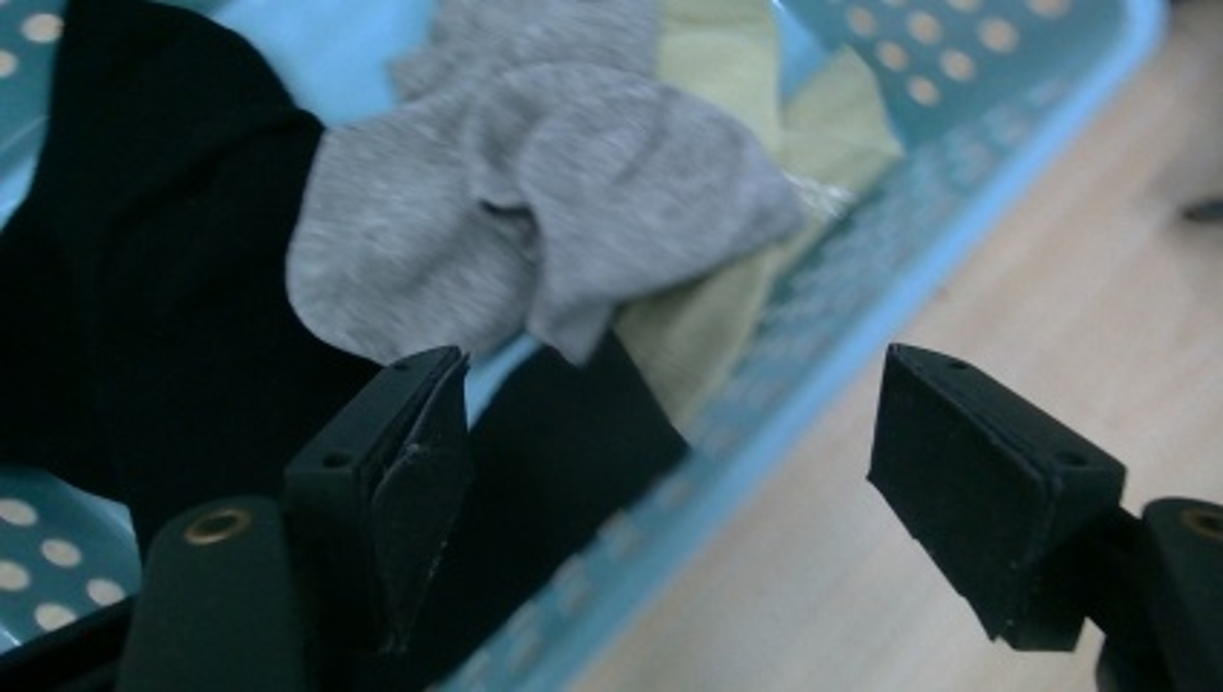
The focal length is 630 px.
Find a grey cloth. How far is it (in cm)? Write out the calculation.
Location: (555, 188)
Edge pixels: (298, 315), (669, 87)
Apparent span = sqrt((669 - 298)^2 + (315 - 87)^2) = 435 px
Real span ≈ 11.9 cm
Depth = focal length * real span / apparent span = 630 * 11.9 / 435 = 17.2 cm
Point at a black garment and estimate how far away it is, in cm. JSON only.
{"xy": [171, 382], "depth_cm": 17.1}
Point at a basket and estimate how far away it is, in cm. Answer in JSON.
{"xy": [999, 70], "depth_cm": 17.6}
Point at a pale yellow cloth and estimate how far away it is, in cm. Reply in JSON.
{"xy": [685, 330], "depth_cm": 18.5}
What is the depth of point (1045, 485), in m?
0.065
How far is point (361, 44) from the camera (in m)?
0.196
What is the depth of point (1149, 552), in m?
0.059
